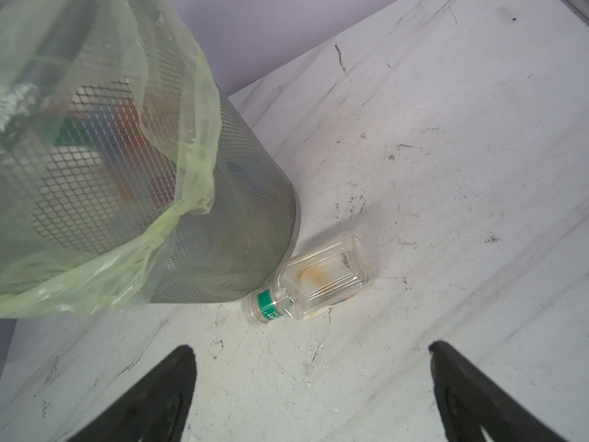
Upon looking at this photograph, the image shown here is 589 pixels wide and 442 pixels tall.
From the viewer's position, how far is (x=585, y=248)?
0.214 metres

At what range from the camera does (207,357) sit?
35.6cm

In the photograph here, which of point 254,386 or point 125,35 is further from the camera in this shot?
point 254,386

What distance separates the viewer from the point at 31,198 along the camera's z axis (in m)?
0.108

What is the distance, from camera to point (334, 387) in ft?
0.900

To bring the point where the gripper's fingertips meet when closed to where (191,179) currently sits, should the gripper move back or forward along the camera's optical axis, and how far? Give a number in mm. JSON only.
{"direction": "forward", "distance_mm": 51}

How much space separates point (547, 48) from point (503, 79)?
0.189 feet

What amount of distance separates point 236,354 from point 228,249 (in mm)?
172

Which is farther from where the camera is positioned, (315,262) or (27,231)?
(315,262)

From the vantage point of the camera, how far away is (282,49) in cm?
47.8

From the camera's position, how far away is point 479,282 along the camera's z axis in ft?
0.798

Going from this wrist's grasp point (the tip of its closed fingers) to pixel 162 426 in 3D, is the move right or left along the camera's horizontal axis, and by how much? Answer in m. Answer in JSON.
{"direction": "left", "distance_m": 0.047}

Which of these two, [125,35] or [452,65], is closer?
[125,35]

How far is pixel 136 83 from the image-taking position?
0.117 metres

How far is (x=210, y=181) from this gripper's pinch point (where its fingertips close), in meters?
0.105

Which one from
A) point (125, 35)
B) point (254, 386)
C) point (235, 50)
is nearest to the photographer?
point (125, 35)

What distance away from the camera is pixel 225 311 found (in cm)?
36.7

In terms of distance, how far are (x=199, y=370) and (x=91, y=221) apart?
0.972ft

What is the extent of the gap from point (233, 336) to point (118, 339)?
23.6cm

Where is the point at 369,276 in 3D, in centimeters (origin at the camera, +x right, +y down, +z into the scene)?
(9.0, 6.1, 29.2)

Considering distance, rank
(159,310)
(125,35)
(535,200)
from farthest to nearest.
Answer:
(159,310), (535,200), (125,35)

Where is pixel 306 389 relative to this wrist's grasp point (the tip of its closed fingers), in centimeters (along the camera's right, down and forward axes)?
(1.0, 13.0, 19.1)

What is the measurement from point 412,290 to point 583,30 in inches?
13.96

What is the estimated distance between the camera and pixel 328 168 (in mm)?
364

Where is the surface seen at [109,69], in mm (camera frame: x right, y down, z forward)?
(-79, -61, 110)

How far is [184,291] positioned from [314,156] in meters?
0.249

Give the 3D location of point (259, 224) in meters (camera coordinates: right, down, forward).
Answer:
(-0.037, 0.003, 0.268)
